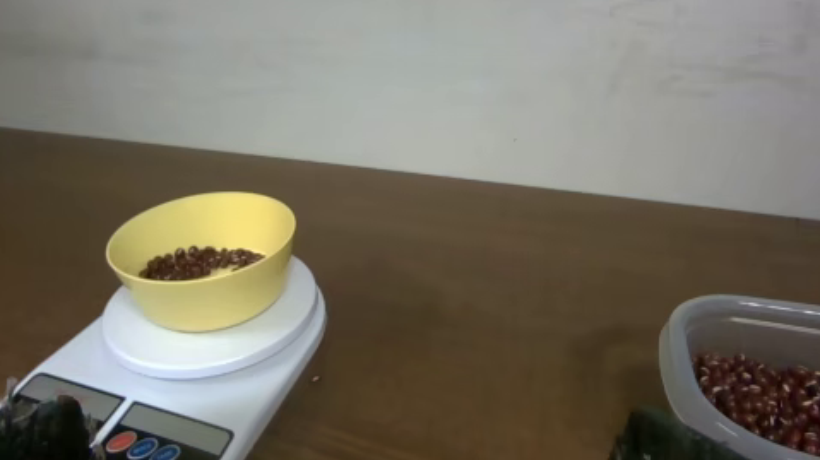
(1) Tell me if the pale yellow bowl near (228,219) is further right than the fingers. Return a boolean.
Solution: False
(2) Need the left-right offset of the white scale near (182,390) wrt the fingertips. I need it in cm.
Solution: left by 10.3
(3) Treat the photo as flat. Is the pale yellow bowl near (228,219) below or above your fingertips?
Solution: Above
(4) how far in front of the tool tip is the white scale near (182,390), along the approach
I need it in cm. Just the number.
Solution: 17.9
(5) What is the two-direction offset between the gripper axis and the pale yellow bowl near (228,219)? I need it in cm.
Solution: left by 9.7; down by 9.4
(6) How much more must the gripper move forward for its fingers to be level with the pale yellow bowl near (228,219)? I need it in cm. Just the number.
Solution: 30.1
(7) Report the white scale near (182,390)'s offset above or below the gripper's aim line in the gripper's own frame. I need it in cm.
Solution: down by 14.8
